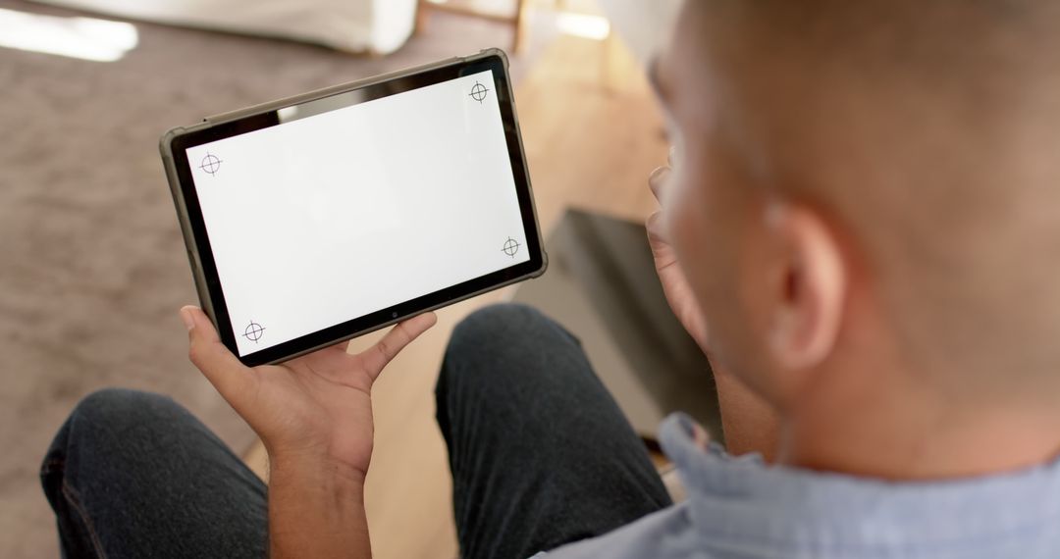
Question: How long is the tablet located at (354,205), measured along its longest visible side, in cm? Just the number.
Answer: 24.0

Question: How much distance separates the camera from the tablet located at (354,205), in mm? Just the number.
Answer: 938

